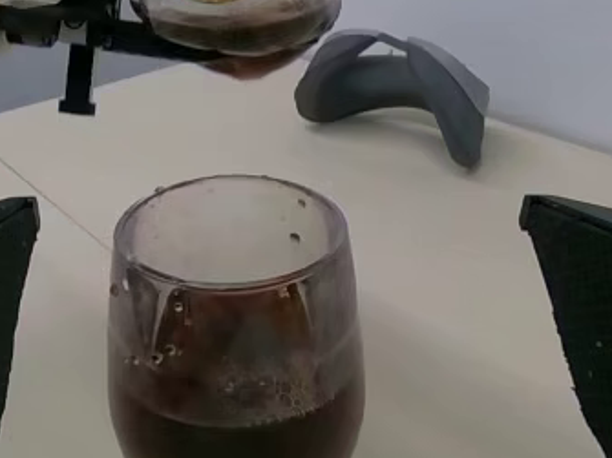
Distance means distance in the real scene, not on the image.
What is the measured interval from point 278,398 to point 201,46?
0.102 metres

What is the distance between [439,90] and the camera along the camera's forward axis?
57.8 centimetres

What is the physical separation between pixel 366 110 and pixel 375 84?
0.037 meters

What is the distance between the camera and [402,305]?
434 millimetres

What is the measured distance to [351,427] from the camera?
224 mm

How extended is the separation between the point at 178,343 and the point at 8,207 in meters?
0.106

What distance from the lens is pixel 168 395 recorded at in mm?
193

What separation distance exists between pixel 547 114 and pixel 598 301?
1.976 ft

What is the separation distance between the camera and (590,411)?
9.5 cm

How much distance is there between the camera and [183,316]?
0.187 m

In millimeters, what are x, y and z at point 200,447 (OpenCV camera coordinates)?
(-29, 58, 194)

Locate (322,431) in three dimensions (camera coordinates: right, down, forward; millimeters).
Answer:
(4, 55, 206)

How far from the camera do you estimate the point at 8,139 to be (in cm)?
62.8

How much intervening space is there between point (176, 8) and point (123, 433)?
123 millimetres

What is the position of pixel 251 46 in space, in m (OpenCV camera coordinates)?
(-0.016, -0.053, 0.204)

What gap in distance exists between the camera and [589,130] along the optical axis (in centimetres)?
63.8

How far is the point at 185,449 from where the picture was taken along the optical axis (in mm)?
196

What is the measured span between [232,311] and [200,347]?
0.044 feet
